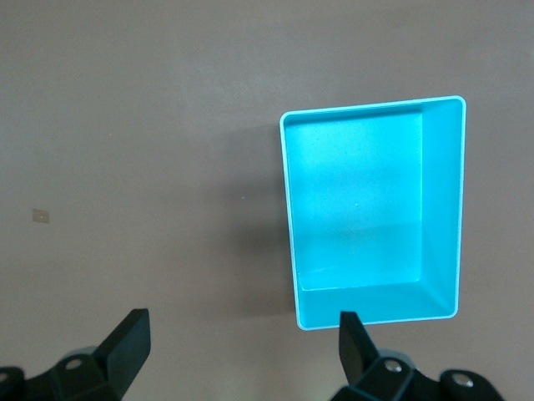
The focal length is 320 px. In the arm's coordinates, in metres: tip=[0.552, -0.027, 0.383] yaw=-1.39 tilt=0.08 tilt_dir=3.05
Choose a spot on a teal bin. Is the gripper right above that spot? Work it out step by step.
Teal bin: pixel (373, 171)
Spot straight below the gripper: (264, 193)
Gap right in the picture ~ 0.180 m
Gap up in the picture ~ 0.034 m
Picture right, in the arm's axes = (cos(yaw), sin(yaw)) = (cos(-1.39), sin(-1.39)) = (0.180, -0.984)
Picture up, in the arm's axes = (-sin(yaw), cos(yaw)) = (0.984, 0.180)
Move = gap right * picture right + gap up * picture up = 0.180 * (0.180, -0.984) + 0.034 * (0.984, 0.180) = (0.066, -0.171) m
Goal = tip + move = (0.552, -0.027) + (0.066, -0.171) = (0.618, -0.198) m
Distance to move = sqrt(0.066**2 + (-0.171)**2) = 0.183 m
Lined up (within 0.02 m)? 0.183 >= 0.02, so no
